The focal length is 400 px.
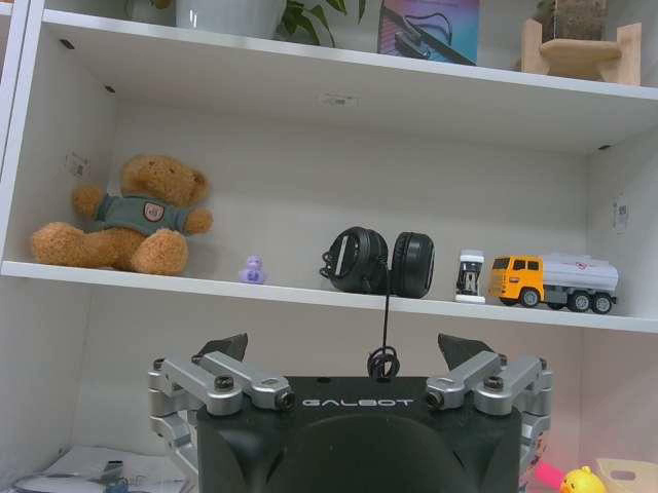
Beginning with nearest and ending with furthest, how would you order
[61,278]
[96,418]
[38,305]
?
[61,278], [38,305], [96,418]

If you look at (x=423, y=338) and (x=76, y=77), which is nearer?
(x=76, y=77)

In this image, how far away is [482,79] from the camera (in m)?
0.587

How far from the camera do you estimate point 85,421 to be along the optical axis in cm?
73.2

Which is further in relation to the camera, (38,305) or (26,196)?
(38,305)

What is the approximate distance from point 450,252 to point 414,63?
1.231 feet

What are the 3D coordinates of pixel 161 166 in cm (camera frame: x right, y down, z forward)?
(-27.1, -13.8, 66.8)

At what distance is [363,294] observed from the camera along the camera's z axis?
21.51 inches

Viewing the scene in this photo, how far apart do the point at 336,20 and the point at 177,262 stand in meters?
0.578

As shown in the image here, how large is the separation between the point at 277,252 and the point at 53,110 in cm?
42.0

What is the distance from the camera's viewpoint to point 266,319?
0.769m

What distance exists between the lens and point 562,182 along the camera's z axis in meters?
0.828

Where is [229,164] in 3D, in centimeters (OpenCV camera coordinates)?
(-18.6, -16.6, 78.7)

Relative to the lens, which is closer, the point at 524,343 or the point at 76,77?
the point at 76,77

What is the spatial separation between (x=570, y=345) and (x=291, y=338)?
21.88 inches

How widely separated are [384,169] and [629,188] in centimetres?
44.3

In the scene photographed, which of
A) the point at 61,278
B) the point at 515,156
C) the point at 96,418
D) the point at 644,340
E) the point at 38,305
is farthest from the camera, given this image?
the point at 515,156

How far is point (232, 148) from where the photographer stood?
0.789 m

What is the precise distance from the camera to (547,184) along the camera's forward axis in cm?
82.6

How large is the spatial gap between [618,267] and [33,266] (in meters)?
0.935

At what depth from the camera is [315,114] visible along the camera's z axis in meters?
0.754

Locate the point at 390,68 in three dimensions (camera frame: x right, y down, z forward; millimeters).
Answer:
(94, -262, 580)

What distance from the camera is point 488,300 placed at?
768 mm
